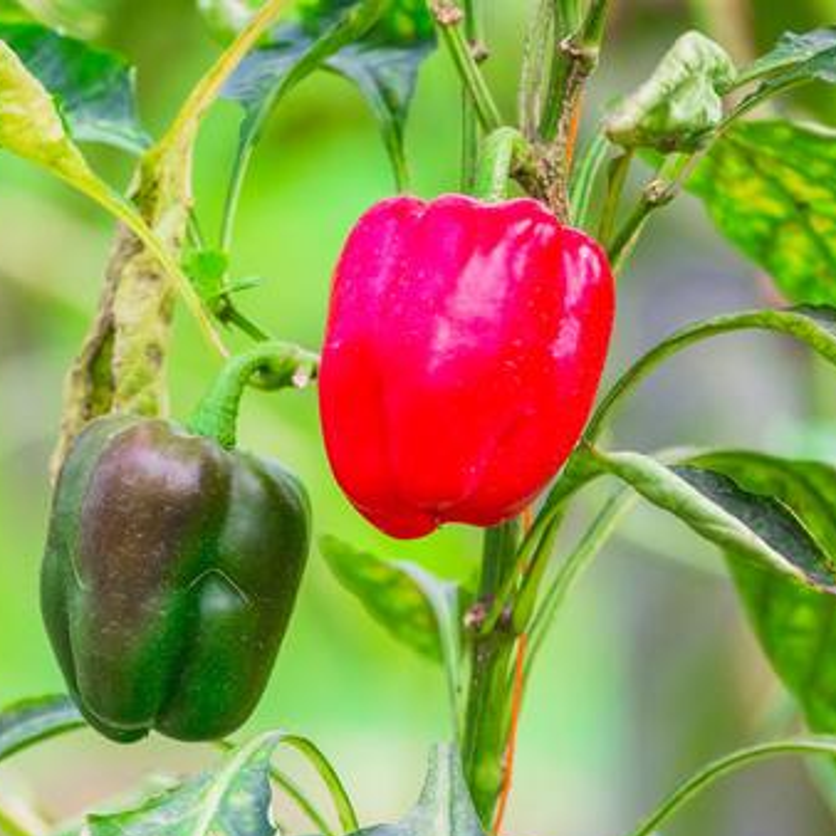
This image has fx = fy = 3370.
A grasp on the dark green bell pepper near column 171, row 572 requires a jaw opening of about 65 millimetres.
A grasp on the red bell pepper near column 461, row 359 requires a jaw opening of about 88 millimetres.
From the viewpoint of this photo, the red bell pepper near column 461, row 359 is 823 millimetres away.
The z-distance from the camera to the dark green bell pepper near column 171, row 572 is 859 millimetres.
